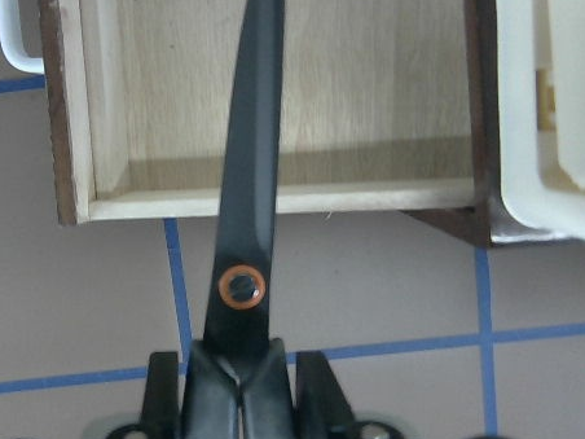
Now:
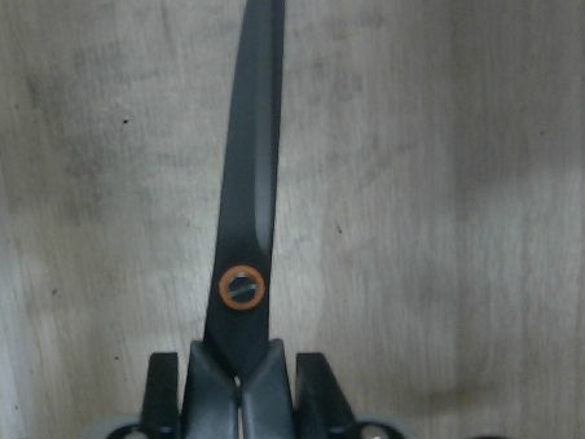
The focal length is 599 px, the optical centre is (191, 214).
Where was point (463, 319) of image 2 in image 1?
[392, 27]
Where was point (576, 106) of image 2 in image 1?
out of view
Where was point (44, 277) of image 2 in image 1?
out of view
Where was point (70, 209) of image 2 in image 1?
out of view
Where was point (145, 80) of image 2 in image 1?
out of view
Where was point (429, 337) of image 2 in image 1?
[369, 39]
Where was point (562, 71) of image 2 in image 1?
out of view
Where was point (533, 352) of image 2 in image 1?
[437, 52]
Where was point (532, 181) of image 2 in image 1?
out of view
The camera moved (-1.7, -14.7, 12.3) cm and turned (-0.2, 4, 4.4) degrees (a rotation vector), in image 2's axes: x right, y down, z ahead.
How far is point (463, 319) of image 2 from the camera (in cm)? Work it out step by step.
Match in image 1: (392, 27)
Lens distortion: small
Corrected for the turn = (392, 27) rotated by (0.2, -4, -4.4) degrees = (332, 15)
Shift in y = 15 - 319 = -304 px
Pixels from centre = 15 - 214 = -199 px
Depth = (focal length · move down - pixels from centre · move ahead) / shift = (599 · (-14.7) - (-199) · 12.3) / (-304) = (-8805.3 - (-2447.7)) / (-304) = -6357.6 / (-304) = 20.9 cm
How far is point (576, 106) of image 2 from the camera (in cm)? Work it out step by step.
Match in image 1: out of view, so can't triangulate
Depth by eye ≈ 19.8 cm
